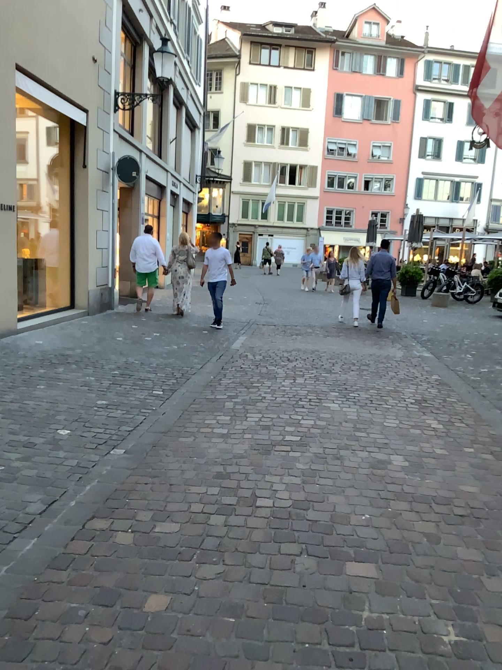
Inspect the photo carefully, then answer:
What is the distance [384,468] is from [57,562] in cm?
201

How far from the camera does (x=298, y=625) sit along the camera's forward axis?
6.48ft

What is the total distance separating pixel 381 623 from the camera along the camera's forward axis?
2010 millimetres

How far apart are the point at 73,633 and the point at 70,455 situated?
1.74 meters

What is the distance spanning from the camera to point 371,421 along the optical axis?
445 cm

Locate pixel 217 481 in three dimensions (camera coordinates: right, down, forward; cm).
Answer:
(-19, 88, 321)

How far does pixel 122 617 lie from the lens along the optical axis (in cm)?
200

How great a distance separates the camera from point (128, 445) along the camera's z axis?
380 cm

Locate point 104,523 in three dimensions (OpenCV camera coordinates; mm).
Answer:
(-703, 946, 2695)

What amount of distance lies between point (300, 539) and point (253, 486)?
0.61 m

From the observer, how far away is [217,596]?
2.13 m

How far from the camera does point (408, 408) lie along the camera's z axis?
16.0 ft

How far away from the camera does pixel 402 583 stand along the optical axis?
2.25 metres

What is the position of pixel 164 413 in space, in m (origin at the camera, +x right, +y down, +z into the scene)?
(-0.69, 0.69, 4.50)

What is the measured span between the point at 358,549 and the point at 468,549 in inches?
20.1

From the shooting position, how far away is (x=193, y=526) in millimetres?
2670

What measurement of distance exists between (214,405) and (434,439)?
5.84ft
